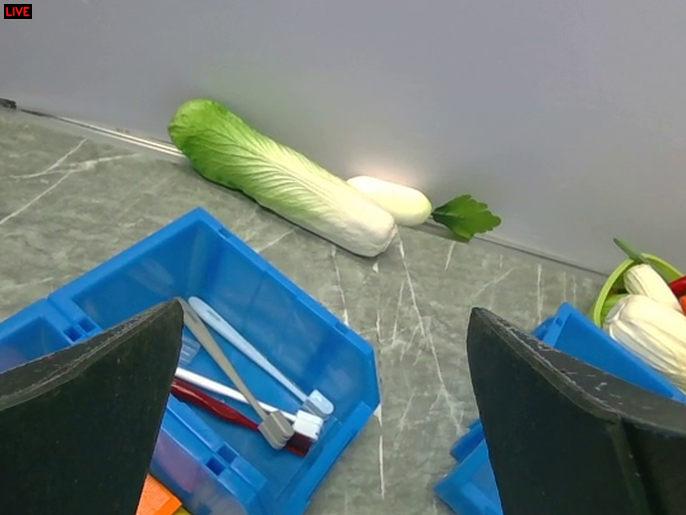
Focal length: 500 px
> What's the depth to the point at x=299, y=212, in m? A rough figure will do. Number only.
0.61
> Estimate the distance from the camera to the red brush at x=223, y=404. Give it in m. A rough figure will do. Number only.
0.45
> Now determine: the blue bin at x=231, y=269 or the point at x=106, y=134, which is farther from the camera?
point at x=106, y=134
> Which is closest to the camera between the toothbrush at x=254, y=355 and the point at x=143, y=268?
point at x=143, y=268
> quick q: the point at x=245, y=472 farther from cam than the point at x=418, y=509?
no
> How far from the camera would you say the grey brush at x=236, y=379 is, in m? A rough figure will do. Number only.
0.47
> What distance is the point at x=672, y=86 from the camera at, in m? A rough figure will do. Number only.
0.58
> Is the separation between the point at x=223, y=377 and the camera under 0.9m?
yes
